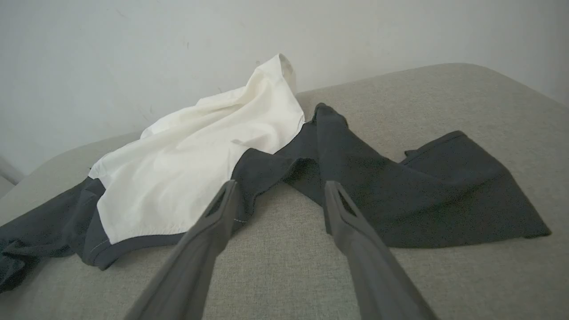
Estimate depth: the garment at (x=200, y=165).
approx. 11.3 in
Tell me the distance between the camera and the spot at (x=70, y=265).
approx. 9.2 in
what depth is the spot at (x=172, y=214) at
approx. 9.6 in
Ranking the spot at (x=498, y=230) and the spot at (x=494, y=46) by distance from the camera, which comes out farther?
the spot at (x=494, y=46)
Could you work out the distance between the spot at (x=494, y=46) and the garment at (x=200, y=165)?
approx. 27.3 in
